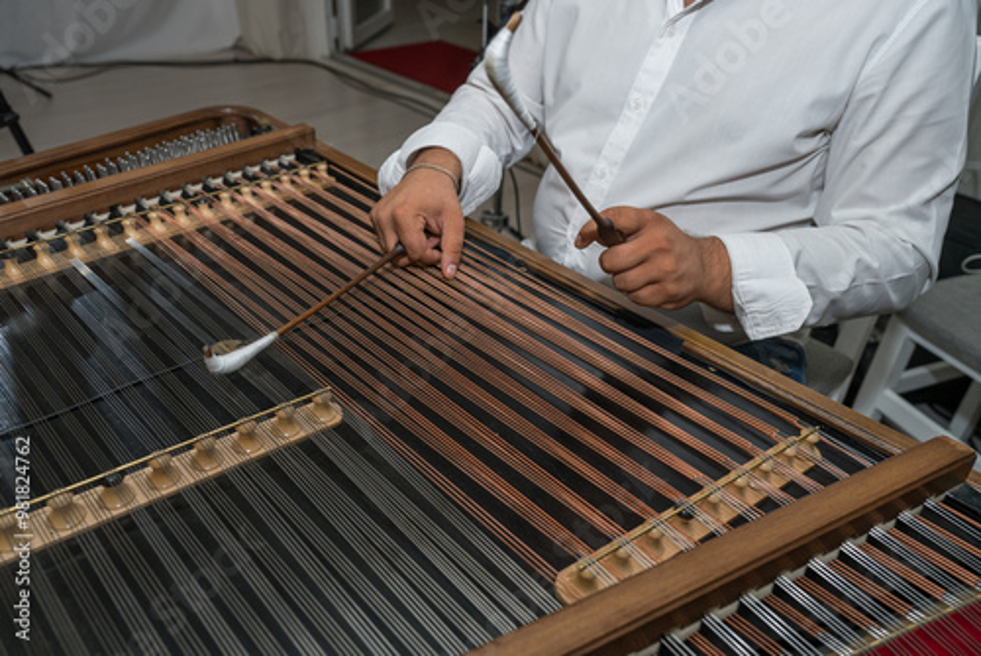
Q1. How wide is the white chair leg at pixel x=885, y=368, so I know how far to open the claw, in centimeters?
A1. 4.6 cm

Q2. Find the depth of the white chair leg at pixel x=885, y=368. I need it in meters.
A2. 1.659 m

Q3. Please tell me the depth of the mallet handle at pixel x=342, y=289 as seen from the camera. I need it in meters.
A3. 1.085 m

